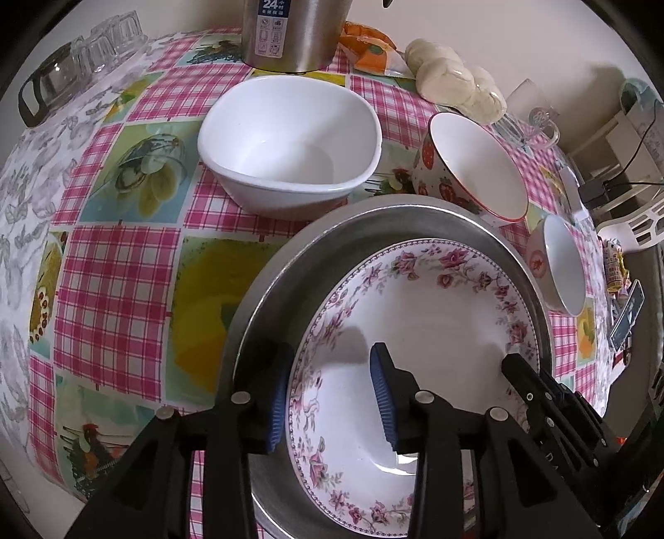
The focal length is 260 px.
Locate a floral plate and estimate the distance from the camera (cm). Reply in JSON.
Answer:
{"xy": [436, 332], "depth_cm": 15.0}

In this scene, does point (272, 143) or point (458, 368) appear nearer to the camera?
point (458, 368)

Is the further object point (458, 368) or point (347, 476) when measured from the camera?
point (458, 368)

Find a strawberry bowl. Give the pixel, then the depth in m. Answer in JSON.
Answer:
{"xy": [473, 166], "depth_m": 0.217}

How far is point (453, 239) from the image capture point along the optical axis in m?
0.141

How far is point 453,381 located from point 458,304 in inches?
2.02

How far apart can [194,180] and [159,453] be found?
190 mm

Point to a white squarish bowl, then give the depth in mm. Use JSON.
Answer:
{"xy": [291, 145], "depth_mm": 189}

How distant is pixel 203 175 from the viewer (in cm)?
17.4

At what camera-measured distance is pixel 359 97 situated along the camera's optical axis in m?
0.147

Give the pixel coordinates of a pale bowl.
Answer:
(560, 265)

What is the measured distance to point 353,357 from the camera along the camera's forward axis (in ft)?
0.433

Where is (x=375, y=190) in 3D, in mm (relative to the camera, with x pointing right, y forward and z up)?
(38, 204, 81)

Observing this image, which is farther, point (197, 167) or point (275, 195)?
point (197, 167)

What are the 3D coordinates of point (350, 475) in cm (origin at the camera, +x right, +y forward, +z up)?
(1.1, 11.0, -10.4)

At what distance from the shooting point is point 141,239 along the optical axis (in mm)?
151

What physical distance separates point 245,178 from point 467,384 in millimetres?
184

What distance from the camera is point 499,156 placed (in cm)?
18.9

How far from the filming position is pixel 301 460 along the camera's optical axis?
0.091 meters

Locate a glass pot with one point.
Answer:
(46, 91)

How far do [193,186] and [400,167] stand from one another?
18.4cm

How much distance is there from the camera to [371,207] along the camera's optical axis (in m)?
0.126

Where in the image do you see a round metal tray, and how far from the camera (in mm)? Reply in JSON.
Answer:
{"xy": [374, 216], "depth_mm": 126}
